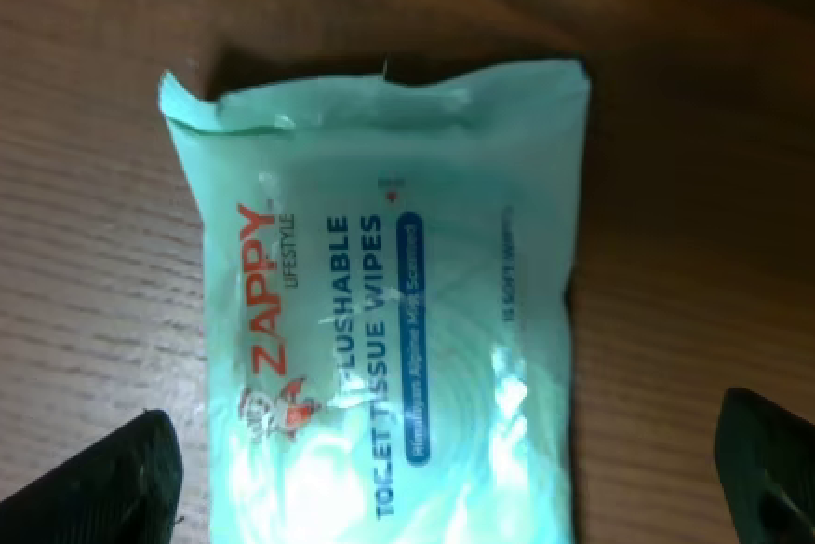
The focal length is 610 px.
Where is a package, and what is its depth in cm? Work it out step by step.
Position in the image: (386, 190)
Edges: (205, 315), (566, 315)
Size in pixels = 566 − 205 = 361 px
Physical size ≈ 6.6 cm
Depth = focal length × physical size / size in pixels = 610 × 6.6 / 361 = 11.2 cm
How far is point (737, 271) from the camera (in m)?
0.133
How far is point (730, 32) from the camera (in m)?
0.125
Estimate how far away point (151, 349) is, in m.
0.132
